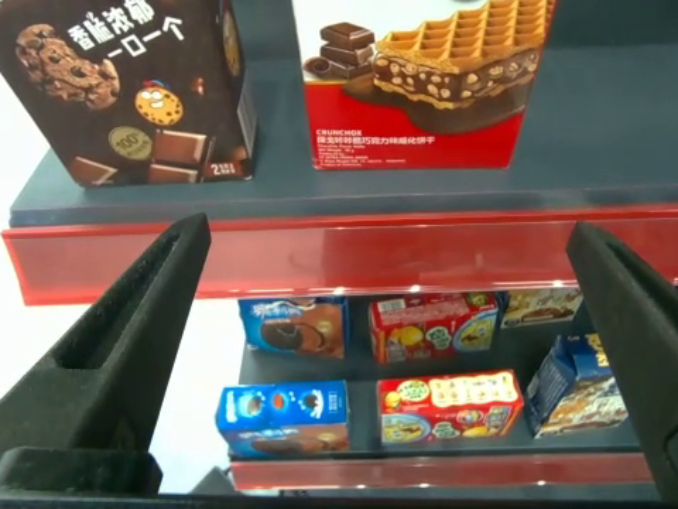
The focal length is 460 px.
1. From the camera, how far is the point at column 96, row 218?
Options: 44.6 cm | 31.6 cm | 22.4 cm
22.4 cm
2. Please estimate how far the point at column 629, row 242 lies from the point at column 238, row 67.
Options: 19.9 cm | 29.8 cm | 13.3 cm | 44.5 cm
19.9 cm
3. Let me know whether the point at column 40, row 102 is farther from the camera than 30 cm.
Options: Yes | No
No
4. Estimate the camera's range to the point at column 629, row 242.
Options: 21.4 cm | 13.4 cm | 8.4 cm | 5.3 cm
21.4 cm
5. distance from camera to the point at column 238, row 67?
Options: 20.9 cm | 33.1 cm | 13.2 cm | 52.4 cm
20.9 cm
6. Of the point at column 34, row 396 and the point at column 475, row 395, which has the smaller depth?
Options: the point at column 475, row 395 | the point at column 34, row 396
the point at column 34, row 396
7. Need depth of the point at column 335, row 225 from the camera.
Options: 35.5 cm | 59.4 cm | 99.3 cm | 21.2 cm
21.2 cm
